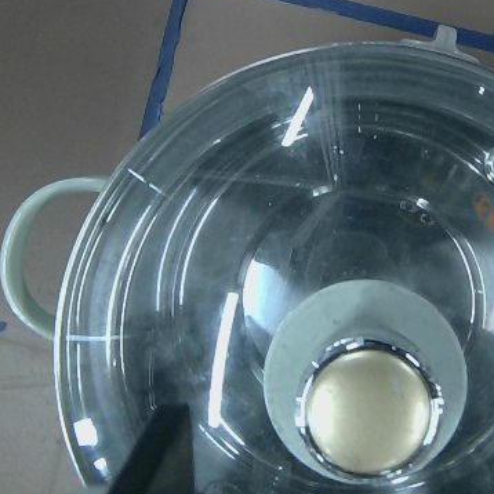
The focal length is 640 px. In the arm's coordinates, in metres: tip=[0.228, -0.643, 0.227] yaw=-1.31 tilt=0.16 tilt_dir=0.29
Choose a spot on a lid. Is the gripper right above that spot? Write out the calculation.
Lid: at (323, 294)
Spot straight below the gripper: (375, 383)
Gap right in the picture ≈ -0.015 m
Gap up in the picture ≈ 0.024 m
Picture right, in the arm's axes = (cos(yaw), sin(yaw)) = (cos(-1.31), sin(-1.31)) = (0.258, -0.966)
Picture up, in the arm's axes = (-sin(yaw), cos(yaw)) = (0.966, 0.258)
Move = gap right × picture right + gap up × picture up = -0.015 × (0.258, -0.966) + 0.024 × (0.966, 0.258) = (0.019, 0.021) m
Target = tip + move = (0.228, -0.643) + (0.019, 0.021) = (0.247, -0.622) m
Length of the move = √(0.019² + 0.021²) = 0.028 m
Lined up (within 0.02 m)? 0.028 ≥ 0.02, so no
